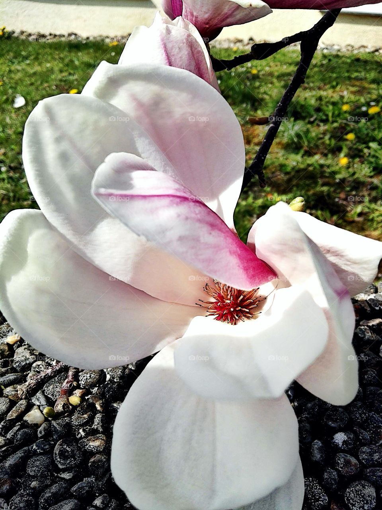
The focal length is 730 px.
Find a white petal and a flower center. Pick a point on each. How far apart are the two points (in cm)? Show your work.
White petal: pixel (72, 199), depth: about 23.7 cm
Flower center: pixel (230, 303), depth: about 28.9 cm
Gap in the image plane: about 6.6 cm
Depth gap = 28.9 - 23.7 = 5.2 cm
Total distance = sqrt(gap in the image plane^2 + depth gap^2) = sqrt(6.6^2 + 5.2^2) = 8.4 cm
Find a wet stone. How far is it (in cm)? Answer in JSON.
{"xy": [67, 454], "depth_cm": 33.4}
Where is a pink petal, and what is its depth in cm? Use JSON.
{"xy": [326, 294], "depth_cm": 21.0}
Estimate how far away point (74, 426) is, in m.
0.35
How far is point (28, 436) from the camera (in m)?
0.35
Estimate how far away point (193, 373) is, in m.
0.22
